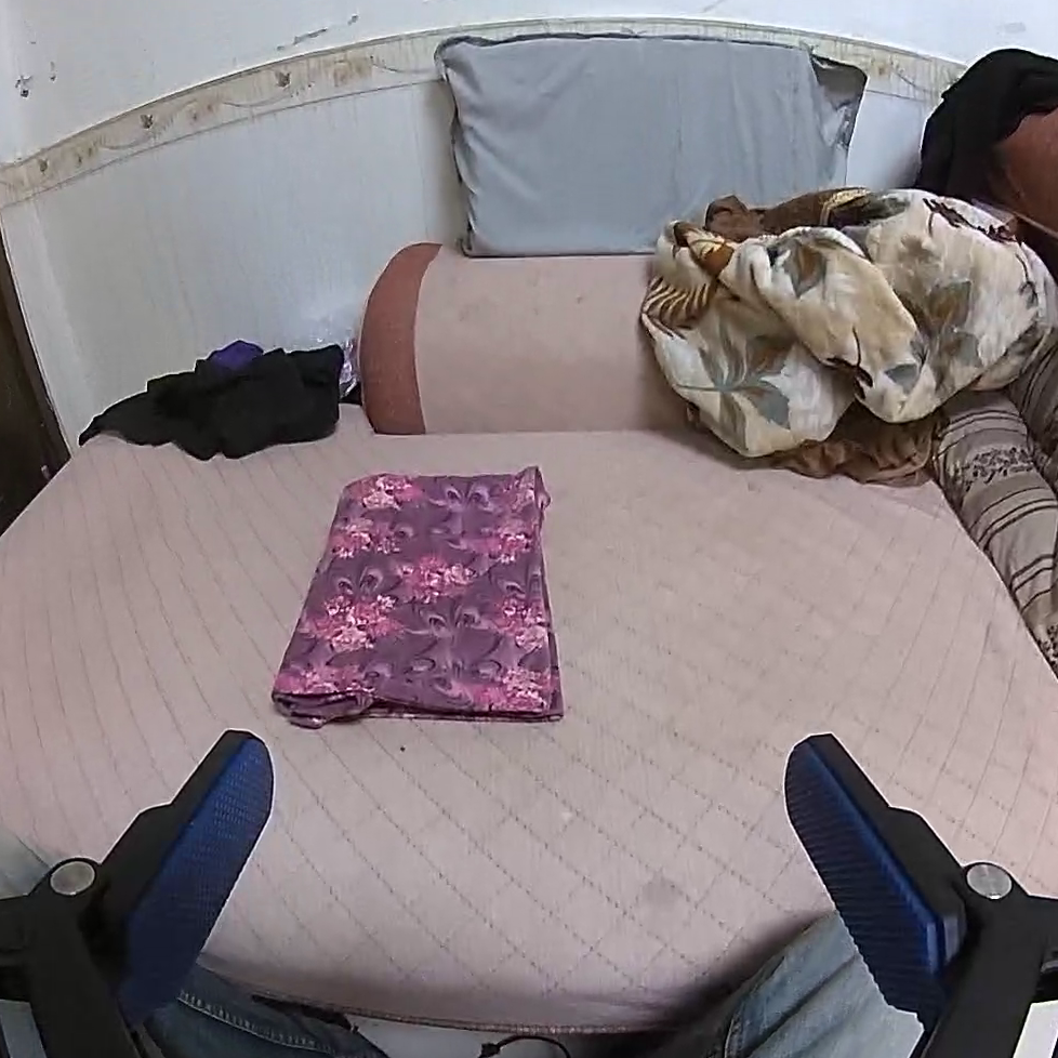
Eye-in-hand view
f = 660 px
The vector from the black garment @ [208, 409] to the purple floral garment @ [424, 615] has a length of 0.550 m.
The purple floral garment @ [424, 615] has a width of 0.217 m.
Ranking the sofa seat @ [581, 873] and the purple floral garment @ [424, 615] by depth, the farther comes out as the purple floral garment.
